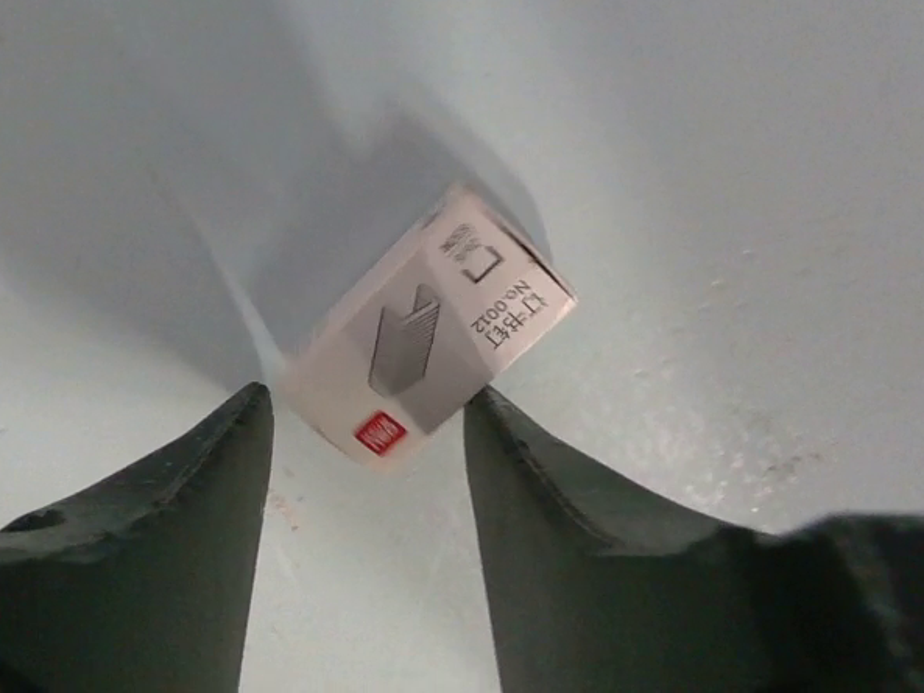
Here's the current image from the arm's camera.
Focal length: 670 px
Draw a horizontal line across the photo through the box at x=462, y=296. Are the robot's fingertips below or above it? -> Below.
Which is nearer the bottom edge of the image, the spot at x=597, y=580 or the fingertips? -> The spot at x=597, y=580.
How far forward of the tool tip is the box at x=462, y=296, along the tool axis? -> 0.7 centimeters.
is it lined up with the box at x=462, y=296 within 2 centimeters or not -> No.
